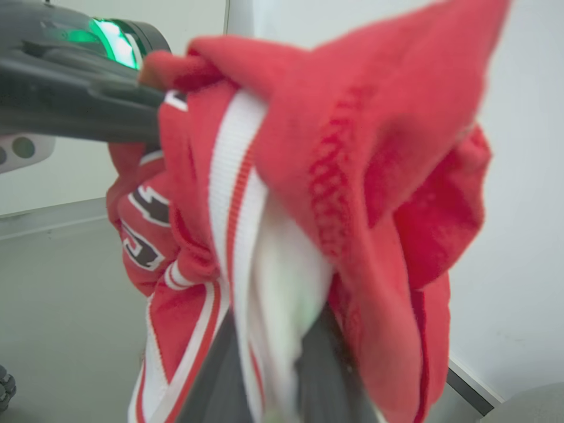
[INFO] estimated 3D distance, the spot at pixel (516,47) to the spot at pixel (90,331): 0.92 m.
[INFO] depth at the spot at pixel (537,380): 0.51 m.
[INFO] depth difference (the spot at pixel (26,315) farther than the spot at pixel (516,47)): 0.13 m.
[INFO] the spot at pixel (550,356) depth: 0.49 m.
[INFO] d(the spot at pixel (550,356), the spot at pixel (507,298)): 0.12 m.
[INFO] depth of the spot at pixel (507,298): 0.52 m.
